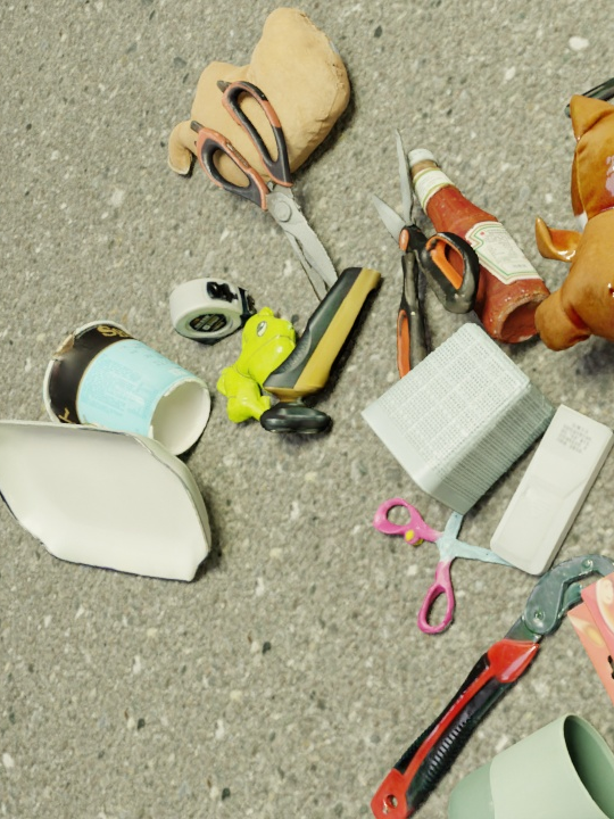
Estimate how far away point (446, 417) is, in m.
0.750
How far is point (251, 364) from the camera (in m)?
0.928
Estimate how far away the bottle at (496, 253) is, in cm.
85.2
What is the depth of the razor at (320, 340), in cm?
90.5
